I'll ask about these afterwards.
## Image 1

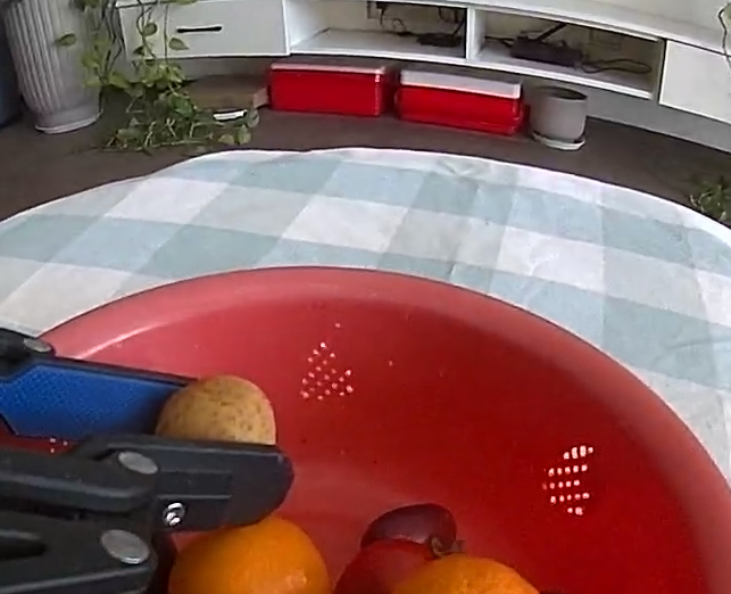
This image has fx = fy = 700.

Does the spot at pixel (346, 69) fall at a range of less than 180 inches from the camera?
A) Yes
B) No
A
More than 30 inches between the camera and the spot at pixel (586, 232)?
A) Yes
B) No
B
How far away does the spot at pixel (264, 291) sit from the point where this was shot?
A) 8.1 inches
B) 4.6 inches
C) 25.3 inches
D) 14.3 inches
A
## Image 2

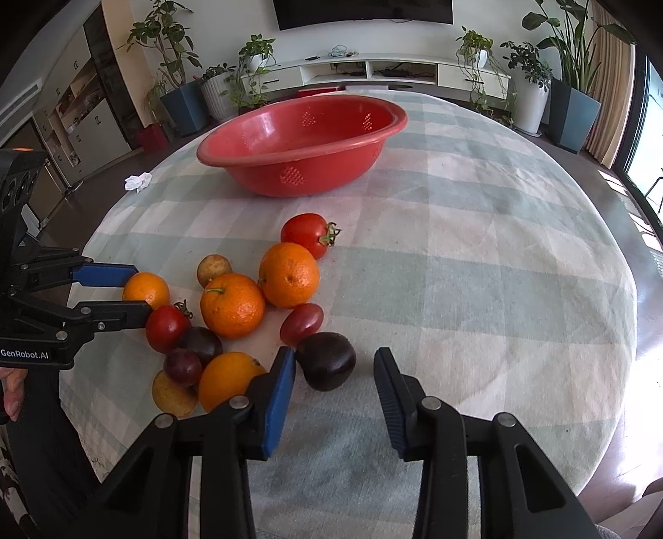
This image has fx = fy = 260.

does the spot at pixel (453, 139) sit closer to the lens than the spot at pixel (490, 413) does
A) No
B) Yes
A
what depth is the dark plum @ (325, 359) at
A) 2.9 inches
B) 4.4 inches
B
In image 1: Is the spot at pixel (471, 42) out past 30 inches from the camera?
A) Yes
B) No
A
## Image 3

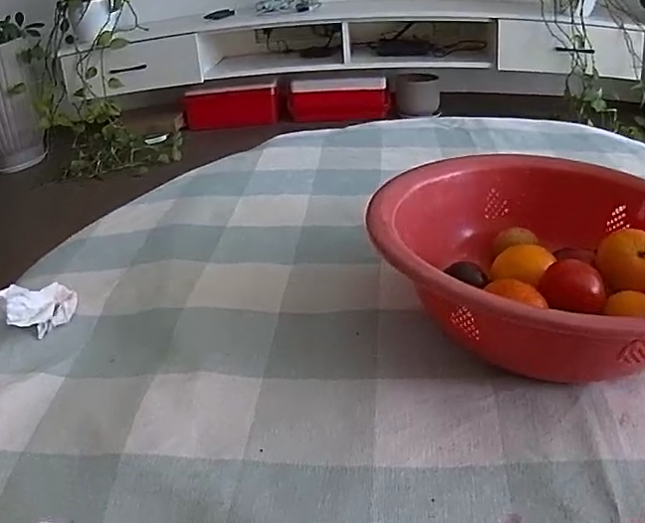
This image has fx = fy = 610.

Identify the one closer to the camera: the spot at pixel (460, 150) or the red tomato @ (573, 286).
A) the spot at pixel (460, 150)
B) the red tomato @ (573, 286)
B
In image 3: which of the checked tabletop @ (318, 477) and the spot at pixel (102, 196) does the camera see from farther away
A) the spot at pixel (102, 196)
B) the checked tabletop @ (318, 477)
A
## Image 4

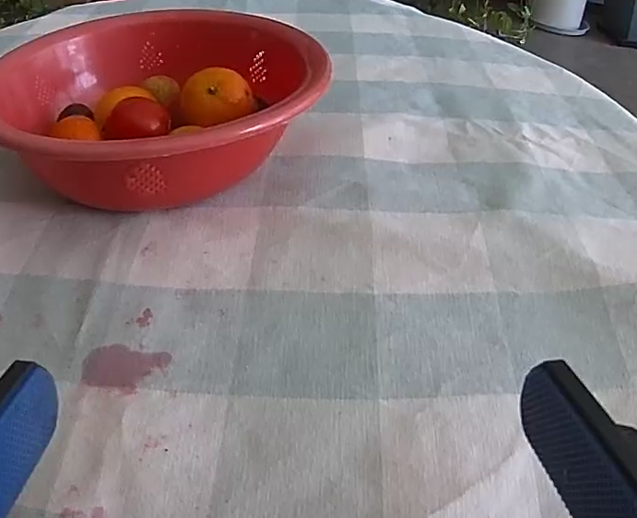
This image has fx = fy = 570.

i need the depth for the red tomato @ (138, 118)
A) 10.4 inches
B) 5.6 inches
A
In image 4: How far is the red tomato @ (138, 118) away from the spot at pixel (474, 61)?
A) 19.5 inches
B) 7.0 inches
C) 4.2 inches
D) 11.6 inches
D
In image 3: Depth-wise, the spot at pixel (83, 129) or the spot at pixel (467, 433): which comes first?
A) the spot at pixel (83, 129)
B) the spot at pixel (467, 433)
B
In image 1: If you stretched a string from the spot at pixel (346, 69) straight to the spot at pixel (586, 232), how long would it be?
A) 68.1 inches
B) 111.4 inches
A
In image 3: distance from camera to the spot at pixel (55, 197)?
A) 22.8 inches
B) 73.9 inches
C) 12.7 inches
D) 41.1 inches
B
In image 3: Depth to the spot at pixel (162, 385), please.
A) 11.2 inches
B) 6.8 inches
A
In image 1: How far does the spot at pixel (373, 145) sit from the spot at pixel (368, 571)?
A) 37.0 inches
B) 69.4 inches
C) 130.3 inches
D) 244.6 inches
B
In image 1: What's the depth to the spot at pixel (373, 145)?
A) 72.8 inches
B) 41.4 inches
A
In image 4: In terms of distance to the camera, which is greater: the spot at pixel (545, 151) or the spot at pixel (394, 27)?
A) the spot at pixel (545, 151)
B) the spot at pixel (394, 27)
B
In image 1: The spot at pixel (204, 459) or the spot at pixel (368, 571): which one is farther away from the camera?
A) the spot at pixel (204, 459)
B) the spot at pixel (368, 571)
B
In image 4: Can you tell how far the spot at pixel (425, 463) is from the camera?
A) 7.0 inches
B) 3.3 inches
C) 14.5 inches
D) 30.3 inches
A
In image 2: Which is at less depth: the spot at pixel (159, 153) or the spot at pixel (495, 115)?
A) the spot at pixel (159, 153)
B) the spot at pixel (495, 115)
B
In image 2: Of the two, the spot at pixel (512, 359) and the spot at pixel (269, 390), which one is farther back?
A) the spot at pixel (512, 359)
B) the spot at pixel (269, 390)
A
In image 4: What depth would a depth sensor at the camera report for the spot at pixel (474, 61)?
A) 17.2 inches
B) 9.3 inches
A
